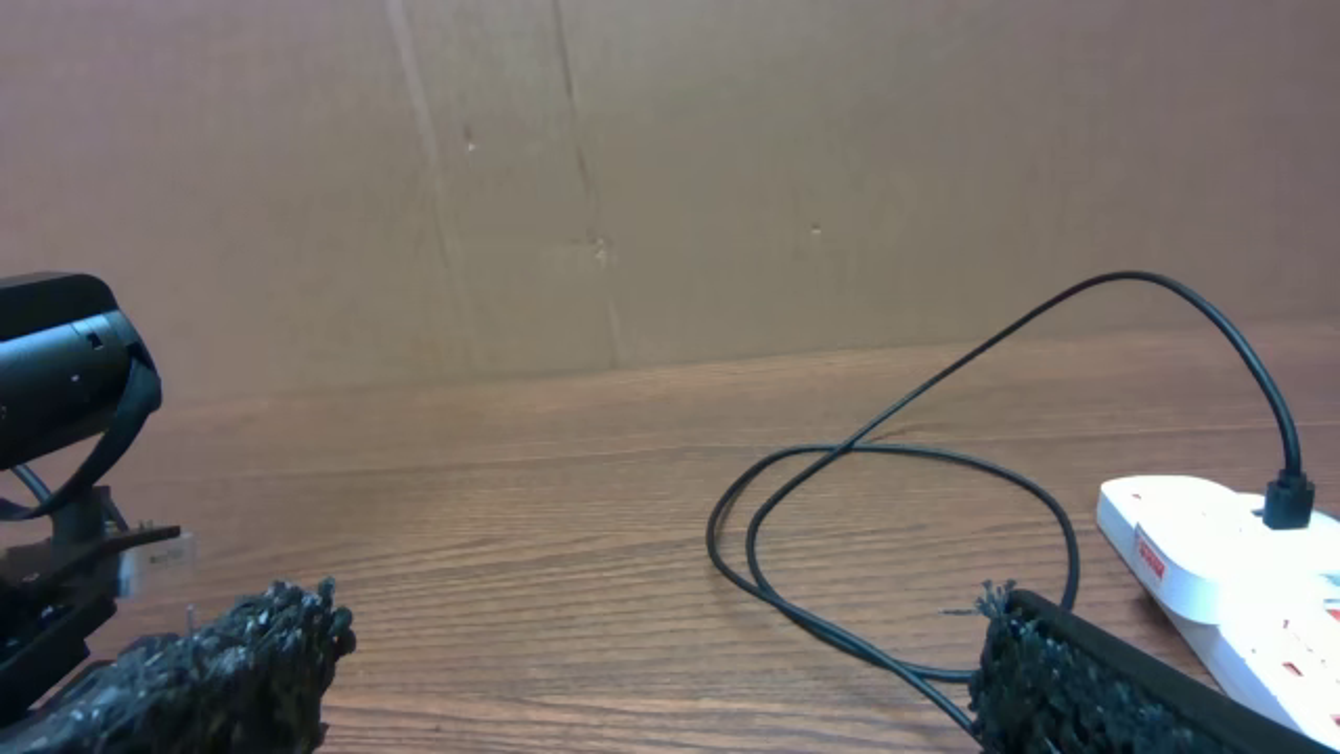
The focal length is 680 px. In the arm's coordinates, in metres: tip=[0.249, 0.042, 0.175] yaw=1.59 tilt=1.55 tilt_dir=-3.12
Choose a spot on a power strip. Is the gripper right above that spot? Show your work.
Power strip: at (1227, 556)
Going straight down, the gripper lands: below the picture
Error right in the picture ≈ 0.203 m
Error up in the picture ≈ 0.139 m
Picture right, in the arm's axes = (cos(yaw), sin(yaw)) = (cos(1.59), sin(1.59)) = (-0.019, 1.000)
Picture up, in the arm's axes = (-sin(yaw), cos(yaw)) = (-1.000, -0.019)
Move = error right · picture right + error up · picture up = 0.203 · (-0.019, 1.000) + 0.139 · (-1.000, -0.019) = (-0.143, 0.200) m
Target = tip + move = (0.249, 0.042) + (-0.143, 0.200) = (0.106, 0.242) m
Length of the move = √((-0.143)² + 0.200²) = 0.246 m
Lined up (within 0.02 m)? 0.246 ≥ 0.02, so no
